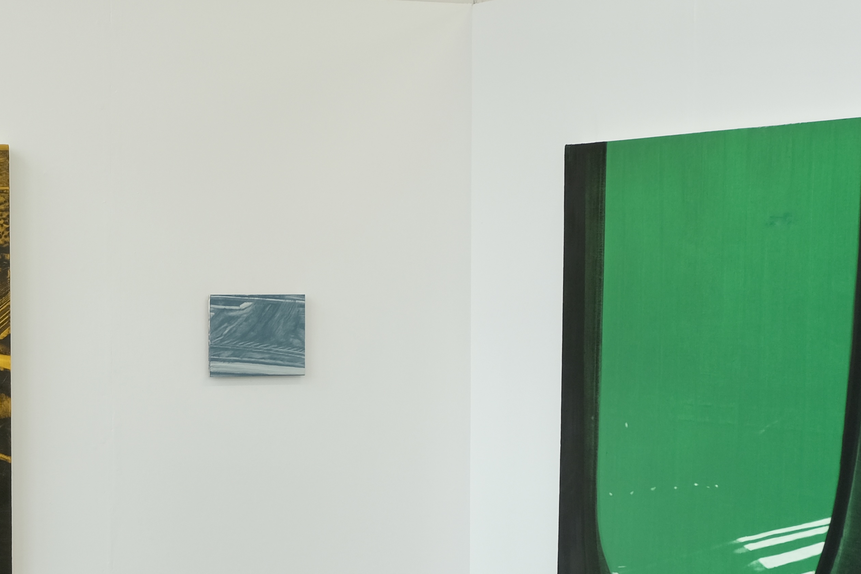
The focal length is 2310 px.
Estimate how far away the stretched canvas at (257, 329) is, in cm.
710.5
